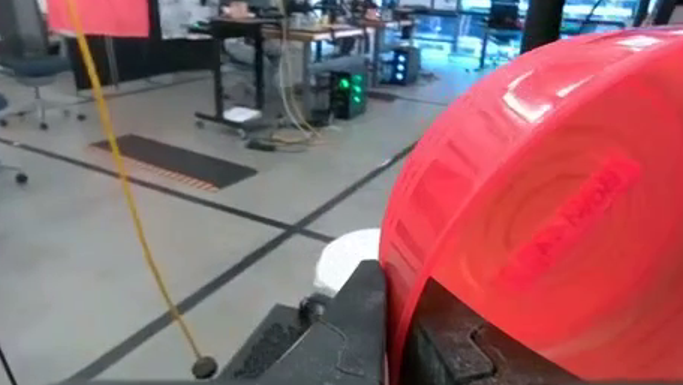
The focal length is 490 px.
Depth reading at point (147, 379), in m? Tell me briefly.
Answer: 1.65 m or so.
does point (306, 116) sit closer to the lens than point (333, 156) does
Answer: No
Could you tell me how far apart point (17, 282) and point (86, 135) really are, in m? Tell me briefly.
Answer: Best guess: 2.22 m.
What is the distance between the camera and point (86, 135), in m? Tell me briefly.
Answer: Roughly 4.07 m from the viewpoint.
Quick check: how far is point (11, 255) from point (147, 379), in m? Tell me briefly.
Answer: 1.21 m or so.
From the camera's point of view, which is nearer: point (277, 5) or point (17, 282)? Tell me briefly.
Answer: point (17, 282)
